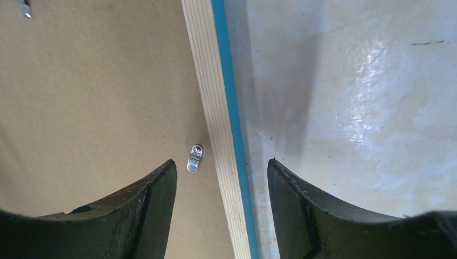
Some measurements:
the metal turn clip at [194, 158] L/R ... left
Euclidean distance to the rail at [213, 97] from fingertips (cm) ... 4.3
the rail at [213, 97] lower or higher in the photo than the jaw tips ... higher
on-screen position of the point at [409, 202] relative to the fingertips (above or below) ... below
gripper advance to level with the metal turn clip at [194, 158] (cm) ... 1.9
